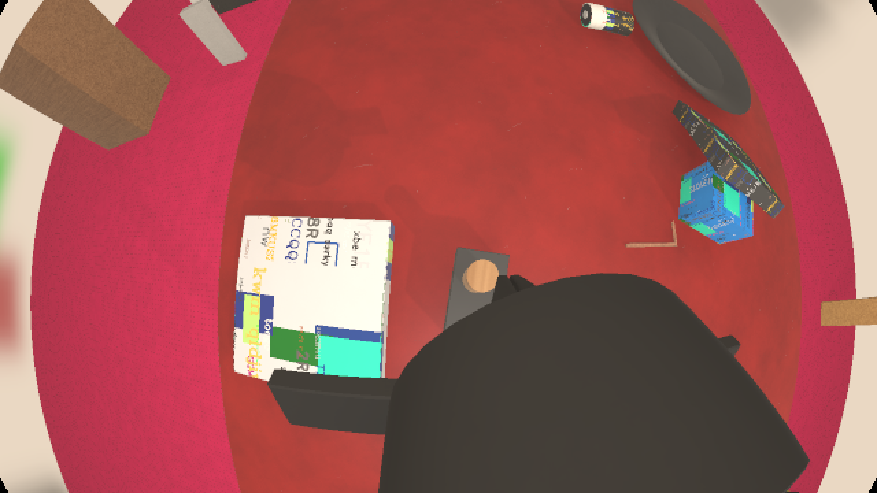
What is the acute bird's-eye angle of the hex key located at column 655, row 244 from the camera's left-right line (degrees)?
1
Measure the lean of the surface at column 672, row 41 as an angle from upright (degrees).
90
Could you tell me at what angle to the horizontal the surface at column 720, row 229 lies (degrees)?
90
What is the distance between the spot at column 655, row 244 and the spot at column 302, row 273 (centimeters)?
30.2
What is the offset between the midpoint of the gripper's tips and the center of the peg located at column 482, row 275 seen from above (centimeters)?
0.6
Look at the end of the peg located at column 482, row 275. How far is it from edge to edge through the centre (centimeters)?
1.8
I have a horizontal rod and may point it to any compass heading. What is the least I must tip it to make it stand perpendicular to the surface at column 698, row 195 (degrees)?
0
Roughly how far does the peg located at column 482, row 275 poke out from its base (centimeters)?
3.5
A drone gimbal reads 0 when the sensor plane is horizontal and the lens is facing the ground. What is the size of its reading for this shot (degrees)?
9
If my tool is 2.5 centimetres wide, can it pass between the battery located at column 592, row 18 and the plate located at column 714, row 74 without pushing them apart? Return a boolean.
false
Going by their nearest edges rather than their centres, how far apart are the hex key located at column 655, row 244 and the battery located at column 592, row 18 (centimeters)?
23.8
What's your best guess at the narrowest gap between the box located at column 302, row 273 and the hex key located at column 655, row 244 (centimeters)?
19.9
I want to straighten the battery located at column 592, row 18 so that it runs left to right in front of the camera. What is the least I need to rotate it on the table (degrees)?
2
